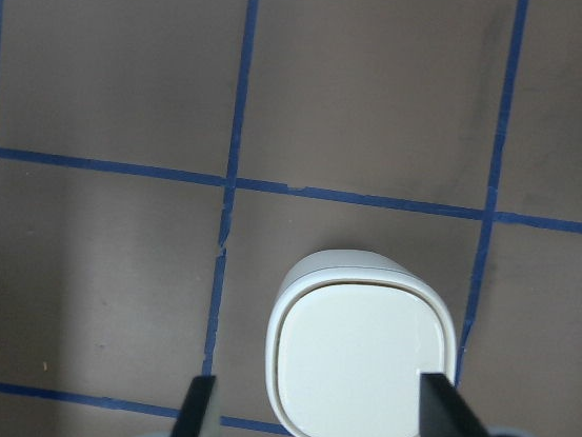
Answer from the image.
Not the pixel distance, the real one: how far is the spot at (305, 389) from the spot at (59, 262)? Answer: It comes to 28.6 centimetres.
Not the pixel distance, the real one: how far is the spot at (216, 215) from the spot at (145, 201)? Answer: It comes to 6.9 centimetres.
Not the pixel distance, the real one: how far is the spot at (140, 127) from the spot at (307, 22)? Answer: It comes to 18.2 centimetres.
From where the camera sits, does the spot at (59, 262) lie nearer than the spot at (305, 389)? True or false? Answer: False.
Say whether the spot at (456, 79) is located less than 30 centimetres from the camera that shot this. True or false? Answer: False.
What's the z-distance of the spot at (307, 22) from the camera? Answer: Approximately 43.6 centimetres.
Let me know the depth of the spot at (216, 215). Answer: 46.1 centimetres or so.
